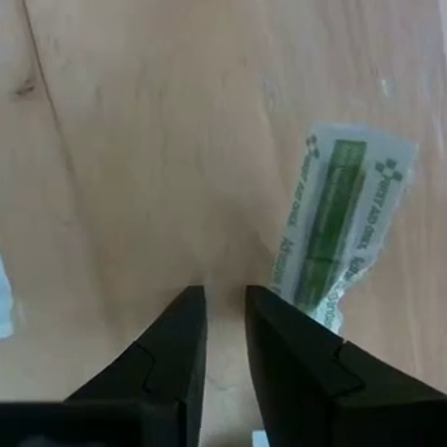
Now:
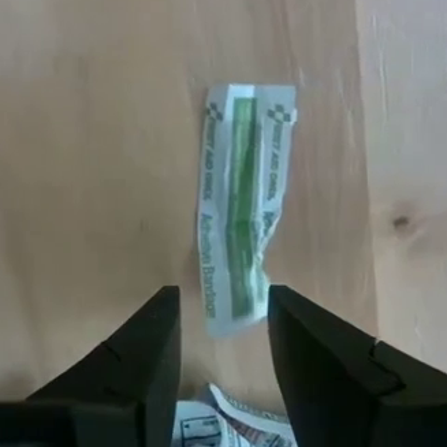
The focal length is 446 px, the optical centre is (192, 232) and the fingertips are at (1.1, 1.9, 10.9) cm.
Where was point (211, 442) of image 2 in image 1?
out of view
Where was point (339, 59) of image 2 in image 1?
[424, 63]
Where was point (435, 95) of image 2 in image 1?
out of view
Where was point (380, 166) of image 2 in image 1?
out of view
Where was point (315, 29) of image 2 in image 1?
[395, 32]
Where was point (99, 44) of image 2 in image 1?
[175, 76]
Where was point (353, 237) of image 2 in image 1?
out of view
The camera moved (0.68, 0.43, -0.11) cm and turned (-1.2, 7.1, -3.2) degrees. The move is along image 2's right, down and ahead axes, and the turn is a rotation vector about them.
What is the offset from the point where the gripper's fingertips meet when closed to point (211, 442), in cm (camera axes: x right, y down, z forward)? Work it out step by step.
Match in image 1: out of view, so can't triangulate
Estimated depth ≈ 11.7 cm
Right of the camera = (x - centre x) * depth / focal length = (211 - 192) * 11.7 / 446 = 0.5 cm
Down from the camera = (y - centre y) * depth / focal length = (442 - 232) * 11.7 / 446 = 5.5 cm
From the fingertips = (right, down, depth) - fingertips = (0.5, 5.5, 11.7) - (1.1, 1.9, 10.9) = (-0.6, 3.6, 0.8) cm
Is that point where the fingertips would close? no
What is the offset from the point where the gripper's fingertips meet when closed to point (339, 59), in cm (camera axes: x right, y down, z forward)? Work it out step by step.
Match in image 1: (424, 63)
Lens distortion: small
With the camera's turn undone = (424, 63) rotated by (1.2, -7.1, 3.2) degrees = (368, 73)
Disparity in x = 368 - 339 = 29 px
Pixels from centre = 368 - 192 = 176 px
Depth = (focal length * move right - pixels from centre * move ahead) / disparity = (446 * 0.68 - 176 * (-0.11)) / 29 = (303.28 - (-19.36)) / 29 = 322.64 / 29 = 11.1 cm
Right of the camera = (x - centre x) * depth / focal length = (339 - 192) * 11.1 / 446 = 3.7 cm
Down from the camera = (y - centre y) * depth / focal length = (59 - 232) * 11.1 / 446 = -4.3 cm
From the fingertips = (right, down, depth) - fingertips = (3.7, -4.3, 11.1) - (1.1, 1.9, 10.9) = (2.6, -6.2, 0.2) cm
Is that point where the fingertips would close? no
